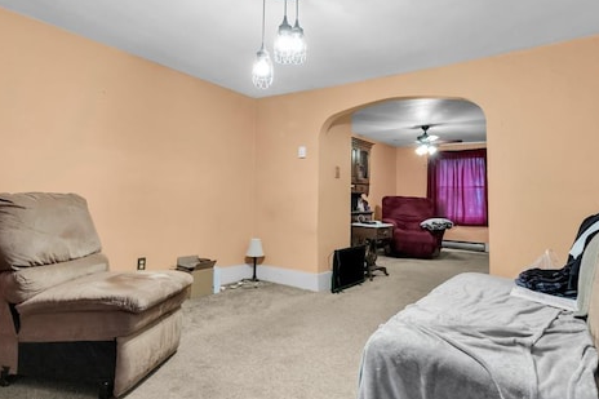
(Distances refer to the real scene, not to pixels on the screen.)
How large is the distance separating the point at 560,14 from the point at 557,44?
1.66 ft

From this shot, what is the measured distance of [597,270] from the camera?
1202mm

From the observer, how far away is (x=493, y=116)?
3011 mm

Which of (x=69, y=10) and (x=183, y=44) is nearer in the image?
(x=69, y=10)

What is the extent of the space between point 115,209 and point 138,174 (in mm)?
372

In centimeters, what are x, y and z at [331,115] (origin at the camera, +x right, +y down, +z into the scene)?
(36, -96, 393)

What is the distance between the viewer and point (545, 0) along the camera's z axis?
2126 millimetres

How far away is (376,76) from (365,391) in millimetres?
3147

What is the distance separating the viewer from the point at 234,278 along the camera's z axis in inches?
166

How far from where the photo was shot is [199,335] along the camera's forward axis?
2.59 meters

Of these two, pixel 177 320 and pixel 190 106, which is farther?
pixel 190 106

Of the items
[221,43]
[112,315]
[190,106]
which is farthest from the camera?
[190,106]

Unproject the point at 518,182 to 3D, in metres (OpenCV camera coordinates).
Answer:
(1.82, -0.15, 2.91)

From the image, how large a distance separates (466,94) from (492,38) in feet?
1.88

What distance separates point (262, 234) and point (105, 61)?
2.50 m

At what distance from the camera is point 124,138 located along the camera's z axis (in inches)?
123

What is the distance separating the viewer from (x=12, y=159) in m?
2.49

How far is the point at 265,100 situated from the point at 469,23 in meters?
2.59

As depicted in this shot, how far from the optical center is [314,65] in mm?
3275

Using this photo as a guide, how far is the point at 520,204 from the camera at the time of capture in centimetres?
290

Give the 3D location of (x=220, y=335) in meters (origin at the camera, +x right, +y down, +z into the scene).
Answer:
(-0.57, 0.96, 2.60)

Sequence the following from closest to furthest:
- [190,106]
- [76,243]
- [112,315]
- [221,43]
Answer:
[112,315] → [76,243] → [221,43] → [190,106]

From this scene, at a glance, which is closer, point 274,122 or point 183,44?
point 183,44
